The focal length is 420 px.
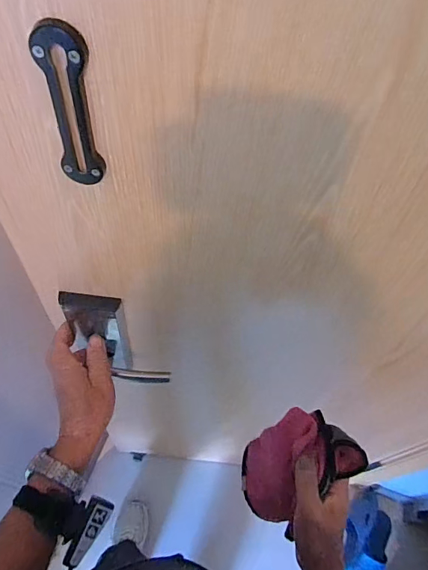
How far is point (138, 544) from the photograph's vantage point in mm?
1242

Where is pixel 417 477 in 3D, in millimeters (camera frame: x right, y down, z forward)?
(613, 581, 1267)

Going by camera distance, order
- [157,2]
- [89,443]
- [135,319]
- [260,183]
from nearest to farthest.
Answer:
1. [157,2]
2. [260,183]
3. [89,443]
4. [135,319]

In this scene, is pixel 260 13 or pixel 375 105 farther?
pixel 375 105

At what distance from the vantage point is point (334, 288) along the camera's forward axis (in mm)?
498

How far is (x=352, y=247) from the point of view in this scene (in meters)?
0.41

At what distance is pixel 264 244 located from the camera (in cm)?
42.0

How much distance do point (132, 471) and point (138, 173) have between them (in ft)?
4.10

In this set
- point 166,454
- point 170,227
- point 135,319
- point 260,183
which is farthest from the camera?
point 166,454

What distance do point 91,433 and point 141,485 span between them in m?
0.98

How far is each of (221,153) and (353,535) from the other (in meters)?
1.39

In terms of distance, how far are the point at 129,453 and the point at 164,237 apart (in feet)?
3.86

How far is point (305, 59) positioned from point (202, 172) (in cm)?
11.7

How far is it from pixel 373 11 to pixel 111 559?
140.0cm

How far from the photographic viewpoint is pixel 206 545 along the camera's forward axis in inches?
48.39

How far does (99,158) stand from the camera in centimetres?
33.6

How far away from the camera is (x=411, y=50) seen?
24.7 cm

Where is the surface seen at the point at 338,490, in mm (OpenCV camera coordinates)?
(149, 245, 501)

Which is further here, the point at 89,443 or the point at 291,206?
the point at 89,443

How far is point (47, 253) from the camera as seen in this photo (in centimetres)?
45.9

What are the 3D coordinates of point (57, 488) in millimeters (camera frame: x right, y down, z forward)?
(-170, 221, 455)

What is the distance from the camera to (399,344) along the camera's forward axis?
581 mm

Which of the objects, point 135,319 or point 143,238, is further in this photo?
point 135,319
